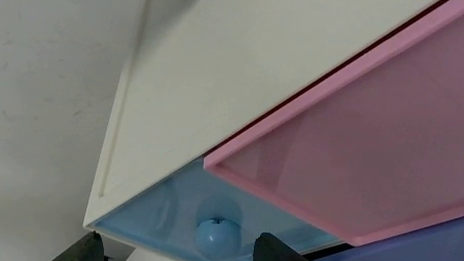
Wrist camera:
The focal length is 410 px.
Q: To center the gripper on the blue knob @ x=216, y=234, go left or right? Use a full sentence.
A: Relative to the end effector, the blue knob @ x=216, y=234 falls on the right.
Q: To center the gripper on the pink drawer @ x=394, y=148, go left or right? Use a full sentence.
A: Relative to the end effector, the pink drawer @ x=394, y=148 falls on the right.
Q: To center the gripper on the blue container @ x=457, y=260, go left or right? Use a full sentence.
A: Relative to the end effector, the blue container @ x=457, y=260 falls on the right.
